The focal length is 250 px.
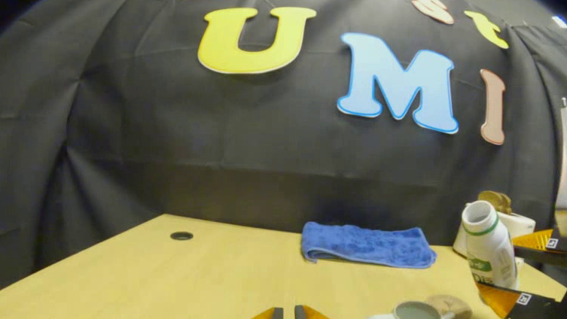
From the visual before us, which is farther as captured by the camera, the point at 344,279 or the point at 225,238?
the point at 225,238

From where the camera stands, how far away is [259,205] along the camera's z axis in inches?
26.07

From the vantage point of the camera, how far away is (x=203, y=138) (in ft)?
2.115

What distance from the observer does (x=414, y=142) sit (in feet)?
2.044

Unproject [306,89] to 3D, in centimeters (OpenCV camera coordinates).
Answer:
(6.5, -23.0, 65.3)

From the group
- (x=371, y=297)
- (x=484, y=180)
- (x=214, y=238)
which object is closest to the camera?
(x=371, y=297)

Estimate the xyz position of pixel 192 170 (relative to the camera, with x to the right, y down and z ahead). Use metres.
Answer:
(-0.261, 0.028, 0.650)

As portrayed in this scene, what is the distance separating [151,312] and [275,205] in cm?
47.5

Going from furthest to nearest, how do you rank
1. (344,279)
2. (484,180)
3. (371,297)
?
(484,180), (344,279), (371,297)

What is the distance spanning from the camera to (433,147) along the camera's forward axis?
2.022 feet

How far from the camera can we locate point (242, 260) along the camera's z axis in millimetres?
435

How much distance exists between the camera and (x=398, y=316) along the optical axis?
19.2cm

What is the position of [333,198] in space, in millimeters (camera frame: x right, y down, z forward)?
(139, 120, 644)

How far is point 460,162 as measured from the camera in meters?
0.607

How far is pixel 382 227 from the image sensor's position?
627 millimetres

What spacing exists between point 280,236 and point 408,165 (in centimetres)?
43.4

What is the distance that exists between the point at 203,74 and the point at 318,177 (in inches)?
18.89

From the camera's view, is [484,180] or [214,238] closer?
[214,238]

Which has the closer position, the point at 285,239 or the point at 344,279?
the point at 344,279

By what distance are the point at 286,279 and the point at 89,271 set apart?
370 mm

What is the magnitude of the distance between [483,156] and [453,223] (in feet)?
0.928

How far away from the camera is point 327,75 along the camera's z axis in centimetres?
65.5

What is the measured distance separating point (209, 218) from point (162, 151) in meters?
0.272
